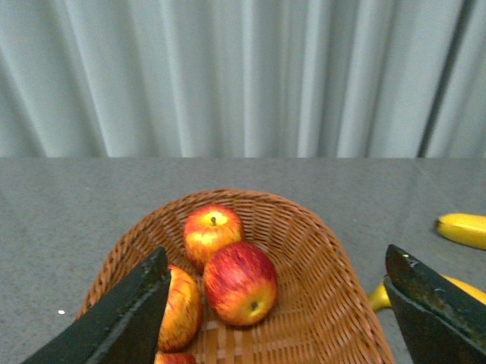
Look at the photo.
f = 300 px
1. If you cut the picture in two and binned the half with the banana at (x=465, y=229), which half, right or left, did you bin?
right
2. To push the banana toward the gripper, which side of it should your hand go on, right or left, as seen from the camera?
right
